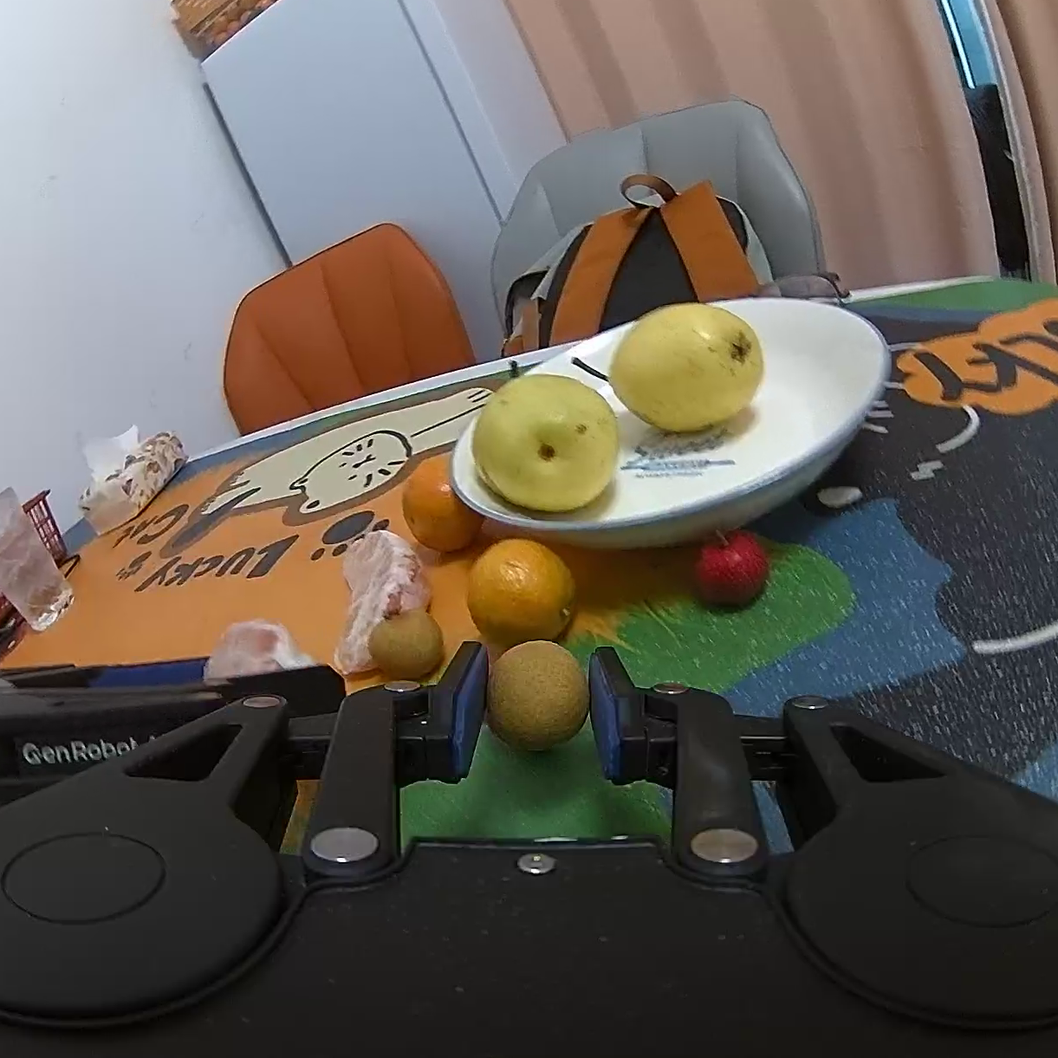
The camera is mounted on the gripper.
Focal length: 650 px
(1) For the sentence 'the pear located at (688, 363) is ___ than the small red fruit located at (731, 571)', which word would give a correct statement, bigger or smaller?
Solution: Bigger
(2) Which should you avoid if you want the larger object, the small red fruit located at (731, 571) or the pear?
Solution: The small red fruit
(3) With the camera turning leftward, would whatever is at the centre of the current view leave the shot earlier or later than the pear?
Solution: Later
